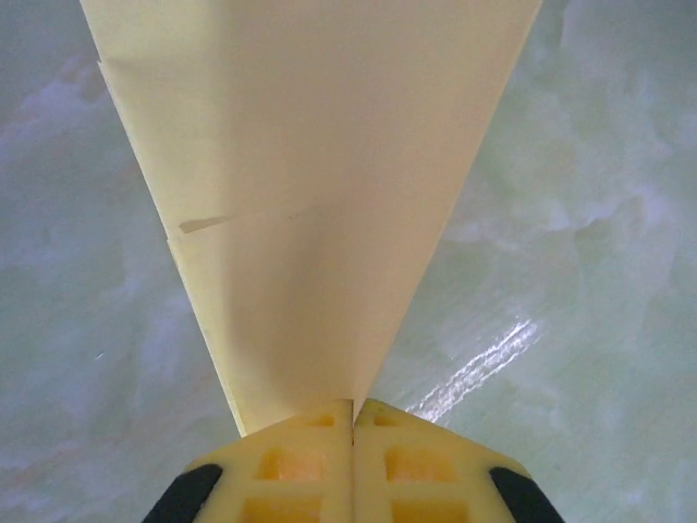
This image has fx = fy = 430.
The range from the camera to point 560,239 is 11.2 cm.
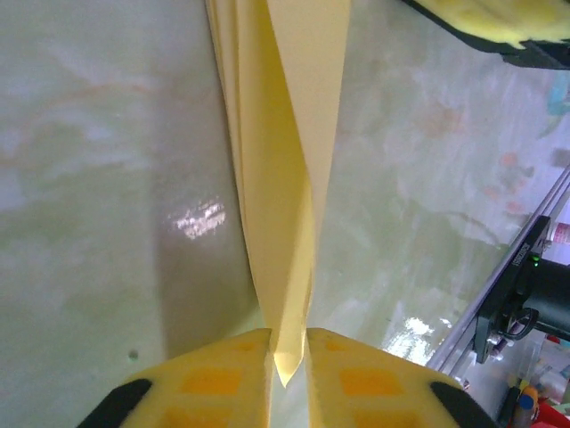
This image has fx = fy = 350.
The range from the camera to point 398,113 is 12.2 cm.
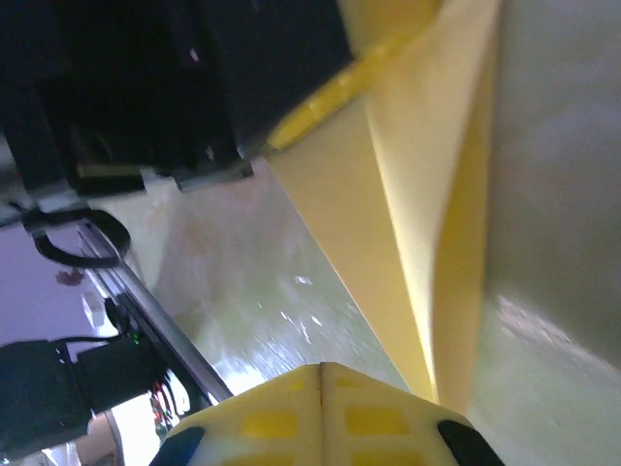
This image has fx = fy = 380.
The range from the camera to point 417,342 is 13.8 cm.
